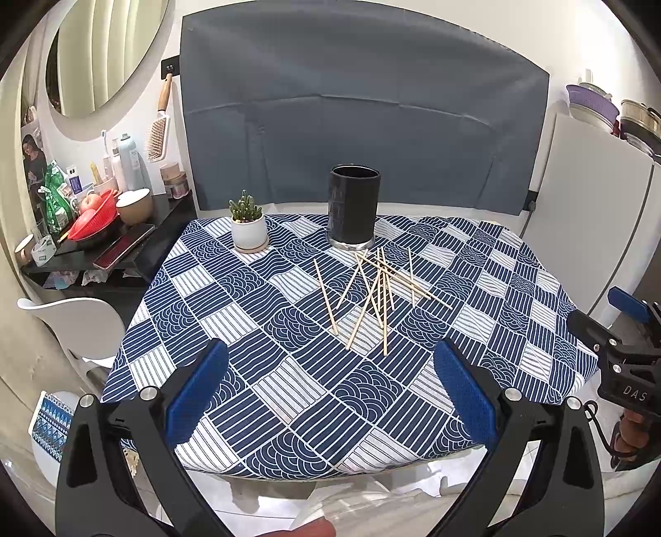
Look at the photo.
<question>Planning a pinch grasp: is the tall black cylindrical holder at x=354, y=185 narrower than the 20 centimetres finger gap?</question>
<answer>Yes.</answer>
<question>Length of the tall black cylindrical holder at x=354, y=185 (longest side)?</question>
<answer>Around 19.4 centimetres.</answer>
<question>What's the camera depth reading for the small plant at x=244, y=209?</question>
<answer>Around 49.2 centimetres.</answer>
